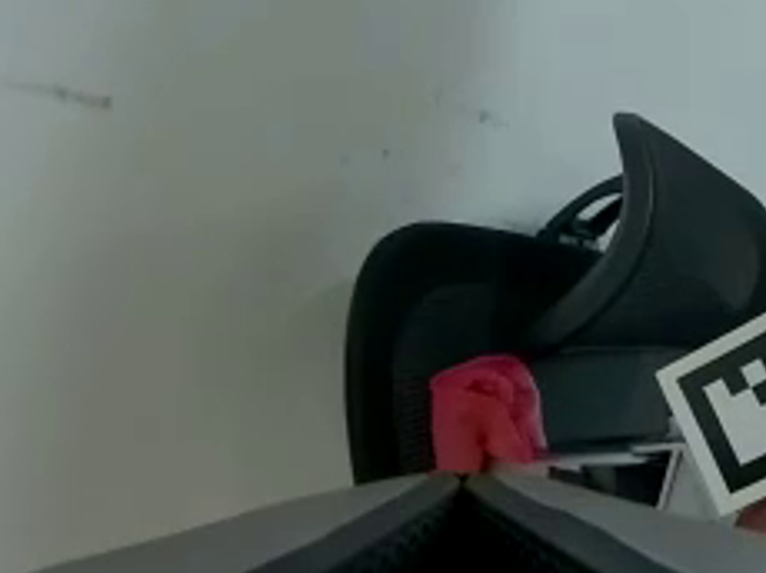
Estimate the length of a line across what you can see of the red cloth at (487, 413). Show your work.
Actual size ≈ 6.0 cm
Edge pixels: (433, 421), (538, 406)
Size in the image = √((538 - 433)² + (421 - 406)²) = 106 px
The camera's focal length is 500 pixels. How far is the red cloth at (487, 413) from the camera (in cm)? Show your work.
Depth = focal length × actual size / size in the image = 500 × 6.0 / 106 = 28.3 cm
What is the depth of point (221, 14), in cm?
25.2
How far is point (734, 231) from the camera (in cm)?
43.7
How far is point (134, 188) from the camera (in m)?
0.244
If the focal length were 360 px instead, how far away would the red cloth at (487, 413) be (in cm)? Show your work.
Depth = focal length × actual size / size in the image = 360 × 6.0 / 106 = 20.4 cm
